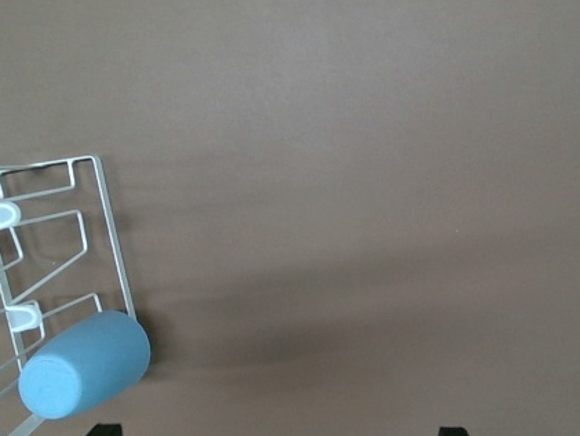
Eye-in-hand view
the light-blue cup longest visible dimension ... 12 cm
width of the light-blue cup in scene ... 7 cm
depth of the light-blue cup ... 42 cm
